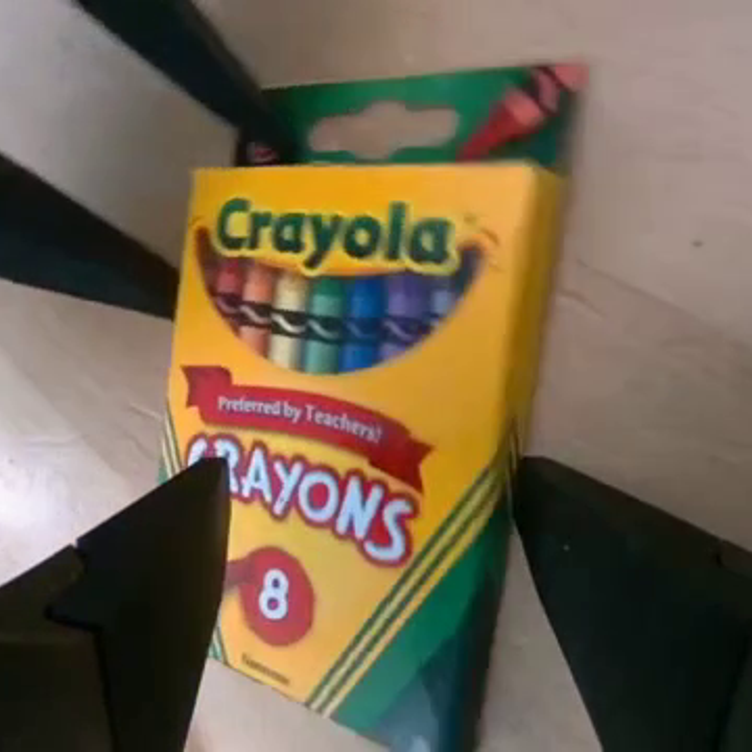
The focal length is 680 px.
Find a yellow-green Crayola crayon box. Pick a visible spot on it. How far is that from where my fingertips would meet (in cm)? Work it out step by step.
Where the fingertips would meet: at (384, 488), depth ~ 10.9 cm
Yellow-green Crayola crayon box: at (354, 420), depth ~ 11.6 cm
Ahead = object depth - fingertip depth = 11.6 - 10.9 = 0.7 cm
Right of the fingertips ~ -0.5 cm
Down from the fingertips ~ -1.0 cm
Distance = sqrt(ahead**2 + right**2 + down**2) = sqrt(0.7**2 + (-0.5)**2 + (-1.0)**2) = 1.3 cm
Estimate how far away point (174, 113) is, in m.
0.156
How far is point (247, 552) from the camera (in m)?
0.127
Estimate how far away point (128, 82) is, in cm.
16.5
